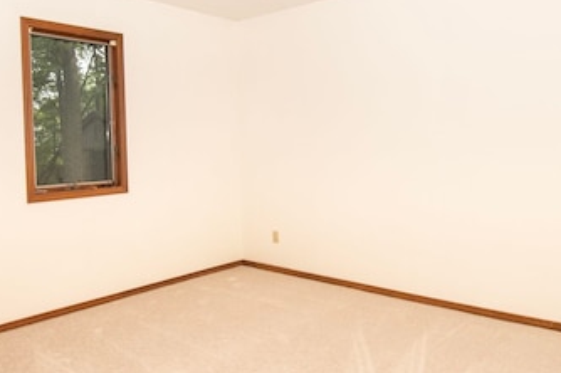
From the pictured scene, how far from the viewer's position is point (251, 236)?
518cm

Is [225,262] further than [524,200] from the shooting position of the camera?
Yes

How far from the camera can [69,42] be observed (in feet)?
12.5

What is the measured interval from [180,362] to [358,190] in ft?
6.91

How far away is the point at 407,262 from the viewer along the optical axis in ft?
13.4

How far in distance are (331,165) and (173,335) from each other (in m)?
1.99

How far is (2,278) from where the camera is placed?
3.42 m

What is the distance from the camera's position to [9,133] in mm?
3394

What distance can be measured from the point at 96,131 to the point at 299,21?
206cm

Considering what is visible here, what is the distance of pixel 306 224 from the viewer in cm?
471

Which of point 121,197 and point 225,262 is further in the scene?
point 225,262

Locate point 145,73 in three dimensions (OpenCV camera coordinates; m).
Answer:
(-1.17, -0.98, 4.26)

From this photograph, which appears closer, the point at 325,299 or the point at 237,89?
the point at 325,299

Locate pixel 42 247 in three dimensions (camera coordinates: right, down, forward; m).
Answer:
(-1.74, 0.44, 3.63)

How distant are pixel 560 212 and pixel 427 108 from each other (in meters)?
1.14

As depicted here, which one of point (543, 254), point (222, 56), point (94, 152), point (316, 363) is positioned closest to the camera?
point (316, 363)

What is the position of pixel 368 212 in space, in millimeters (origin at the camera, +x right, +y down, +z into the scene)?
(725, 210, 4273)

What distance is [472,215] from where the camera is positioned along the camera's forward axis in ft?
12.2

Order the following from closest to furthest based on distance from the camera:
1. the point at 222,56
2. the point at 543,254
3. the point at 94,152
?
the point at 543,254 → the point at 94,152 → the point at 222,56

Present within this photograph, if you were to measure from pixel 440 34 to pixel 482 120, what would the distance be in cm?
71

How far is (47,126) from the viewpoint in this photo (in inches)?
145

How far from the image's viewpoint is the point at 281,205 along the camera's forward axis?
4882mm

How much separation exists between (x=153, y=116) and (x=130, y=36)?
0.70 m
